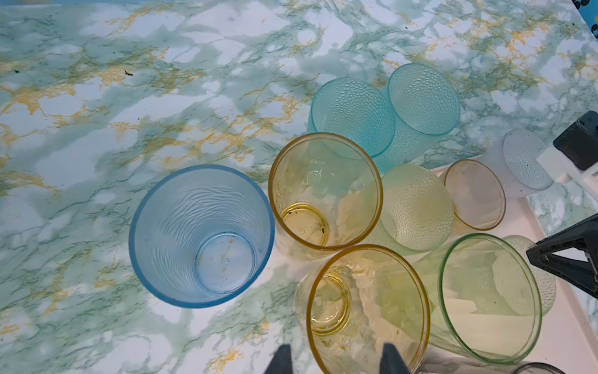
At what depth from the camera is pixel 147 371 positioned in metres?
0.290

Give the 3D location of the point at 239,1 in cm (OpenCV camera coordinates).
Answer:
(-8.1, -24.5, 44.3)

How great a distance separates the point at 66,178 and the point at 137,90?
114 mm

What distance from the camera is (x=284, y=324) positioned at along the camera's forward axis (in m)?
0.316

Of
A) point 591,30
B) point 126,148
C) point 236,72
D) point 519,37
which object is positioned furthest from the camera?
point 591,30

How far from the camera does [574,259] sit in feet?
0.871

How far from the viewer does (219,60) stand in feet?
1.333

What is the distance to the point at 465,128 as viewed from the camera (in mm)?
427

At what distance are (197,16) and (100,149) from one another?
20.4 centimetres

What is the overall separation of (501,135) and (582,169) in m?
0.243

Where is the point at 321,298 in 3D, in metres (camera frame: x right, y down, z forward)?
(0.027, 0.111, 0.326)

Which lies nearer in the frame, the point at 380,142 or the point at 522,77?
the point at 380,142

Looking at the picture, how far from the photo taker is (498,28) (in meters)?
0.509

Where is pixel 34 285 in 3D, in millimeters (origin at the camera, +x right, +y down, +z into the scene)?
(-230, 81, 302)

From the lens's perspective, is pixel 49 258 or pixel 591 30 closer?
pixel 49 258

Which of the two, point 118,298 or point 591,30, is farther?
point 591,30

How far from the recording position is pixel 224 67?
40.4 cm

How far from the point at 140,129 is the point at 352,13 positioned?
339mm

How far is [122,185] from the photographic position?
1.119 feet

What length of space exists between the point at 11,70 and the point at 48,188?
13.6 centimetres

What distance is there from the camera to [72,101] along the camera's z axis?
36.3 cm

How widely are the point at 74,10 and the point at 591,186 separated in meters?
0.563

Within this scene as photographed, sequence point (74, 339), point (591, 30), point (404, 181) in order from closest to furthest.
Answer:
point (404, 181), point (74, 339), point (591, 30)
